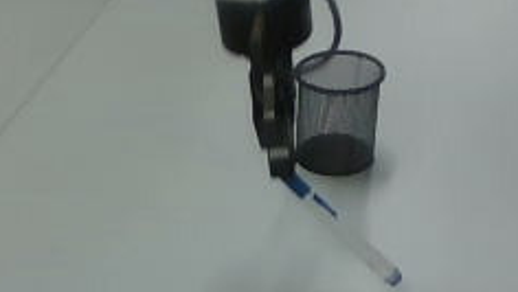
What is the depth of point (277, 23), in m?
1.036
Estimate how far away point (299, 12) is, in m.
1.040
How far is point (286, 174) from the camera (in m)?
1.140
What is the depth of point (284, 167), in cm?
113.5
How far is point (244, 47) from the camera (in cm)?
105.5
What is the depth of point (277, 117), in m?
1.057
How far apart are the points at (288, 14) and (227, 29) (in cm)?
5.1
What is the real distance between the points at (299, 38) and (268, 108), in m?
0.059
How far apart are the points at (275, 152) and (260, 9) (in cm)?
13.0
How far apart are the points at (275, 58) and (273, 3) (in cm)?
4.5
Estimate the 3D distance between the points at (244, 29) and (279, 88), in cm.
5.7
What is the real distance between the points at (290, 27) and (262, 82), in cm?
5.0
